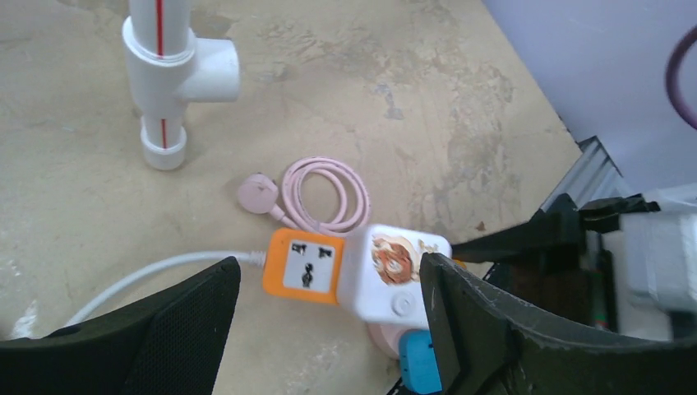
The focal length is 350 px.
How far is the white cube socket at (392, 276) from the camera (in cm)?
20.2
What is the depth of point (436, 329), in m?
0.129
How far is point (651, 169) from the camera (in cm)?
65.5
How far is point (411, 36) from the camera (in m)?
0.537
